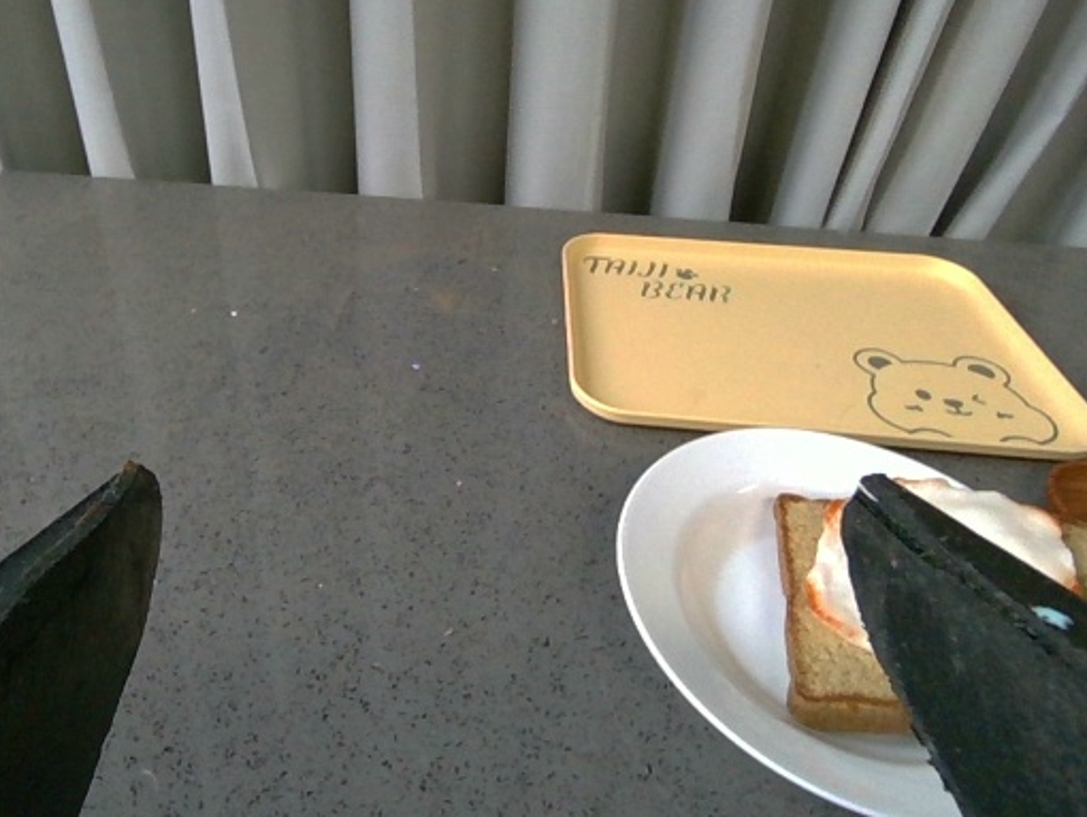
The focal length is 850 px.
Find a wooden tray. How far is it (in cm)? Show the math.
Pixel: (691, 335)
Endpoints: (568, 321), (1050, 362)
Span in pixels = sqrt((1050 - 568)**2 + (362 - 321)**2) = 484 px
Real span ~ 30.4 cm
Depth = focal length * real span / span in pixels = 850 * 30.4 / 484 = 53.4 cm
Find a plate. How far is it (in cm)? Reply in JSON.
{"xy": [698, 530], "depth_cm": 40.2}
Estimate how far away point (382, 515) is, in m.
0.428
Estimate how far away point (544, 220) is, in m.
0.731
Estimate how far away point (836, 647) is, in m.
0.343
